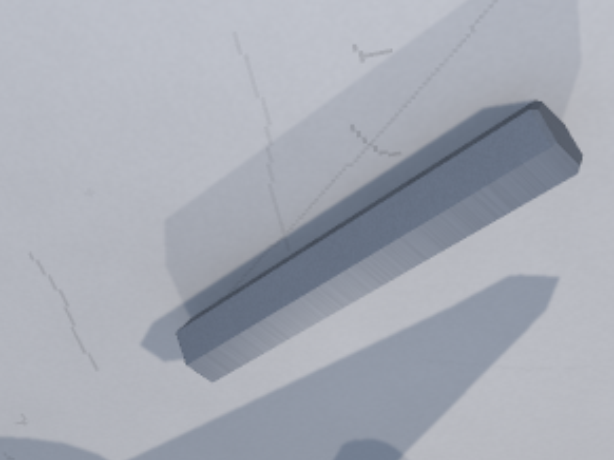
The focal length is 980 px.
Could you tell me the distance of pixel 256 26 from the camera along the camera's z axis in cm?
9.9

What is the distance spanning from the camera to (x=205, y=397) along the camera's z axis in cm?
14.0

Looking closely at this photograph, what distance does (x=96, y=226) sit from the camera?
0.385ft

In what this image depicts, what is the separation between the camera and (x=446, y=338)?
132 millimetres

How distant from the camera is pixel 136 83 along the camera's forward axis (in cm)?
10.3

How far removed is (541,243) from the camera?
121 mm

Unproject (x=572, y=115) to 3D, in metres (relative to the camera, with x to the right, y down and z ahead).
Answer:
(0.027, -0.012, 0.108)

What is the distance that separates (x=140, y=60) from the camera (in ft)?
0.332

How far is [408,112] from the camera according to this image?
107 millimetres

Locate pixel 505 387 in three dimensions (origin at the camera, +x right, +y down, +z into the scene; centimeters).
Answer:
(2.6, 2.1, 13.9)

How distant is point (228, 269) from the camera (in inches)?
4.83
